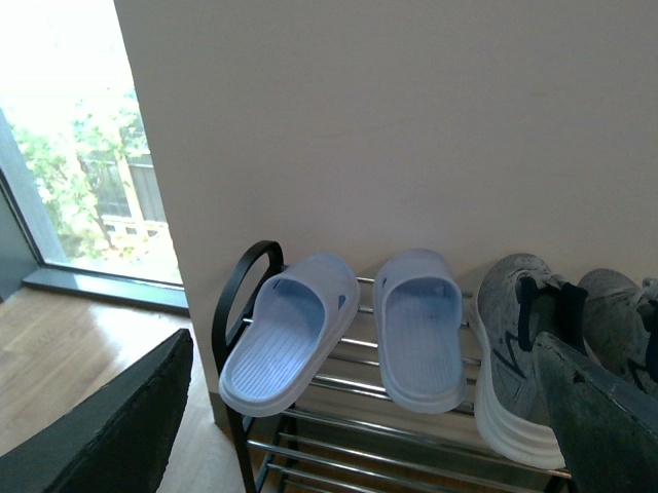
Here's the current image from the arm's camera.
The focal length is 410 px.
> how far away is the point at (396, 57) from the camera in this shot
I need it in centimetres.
44.5 centimetres
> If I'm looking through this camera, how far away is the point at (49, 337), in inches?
48.6 inches
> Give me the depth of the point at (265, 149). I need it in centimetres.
53.2 centimetres
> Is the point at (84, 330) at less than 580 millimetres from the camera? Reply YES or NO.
NO
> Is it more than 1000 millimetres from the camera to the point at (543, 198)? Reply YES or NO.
NO
